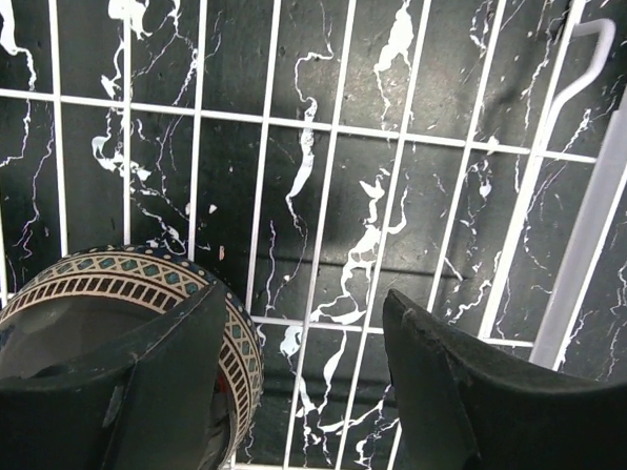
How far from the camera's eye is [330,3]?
0.185m

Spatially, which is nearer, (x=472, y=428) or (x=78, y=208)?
(x=472, y=428)

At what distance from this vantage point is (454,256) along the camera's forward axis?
8.61 inches

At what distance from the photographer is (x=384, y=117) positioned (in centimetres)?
19.9

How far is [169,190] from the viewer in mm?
206

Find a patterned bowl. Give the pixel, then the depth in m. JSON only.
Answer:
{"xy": [137, 279], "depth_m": 0.146}

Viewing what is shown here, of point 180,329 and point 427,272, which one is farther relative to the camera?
point 427,272

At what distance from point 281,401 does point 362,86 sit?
0.588 feet

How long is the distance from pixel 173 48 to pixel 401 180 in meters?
0.124

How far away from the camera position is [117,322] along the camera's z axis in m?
0.137

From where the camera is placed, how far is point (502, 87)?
0.196m

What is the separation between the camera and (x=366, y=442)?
0.823 feet

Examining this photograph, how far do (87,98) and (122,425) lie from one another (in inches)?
6.89

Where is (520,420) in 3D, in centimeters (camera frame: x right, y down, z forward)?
(2.6, 2.4, 5.2)

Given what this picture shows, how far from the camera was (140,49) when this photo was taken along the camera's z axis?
18.8cm

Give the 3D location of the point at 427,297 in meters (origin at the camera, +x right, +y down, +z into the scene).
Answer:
(0.062, 0.034, 0.225)

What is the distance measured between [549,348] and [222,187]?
0.547 feet

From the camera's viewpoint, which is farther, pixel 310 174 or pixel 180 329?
pixel 310 174
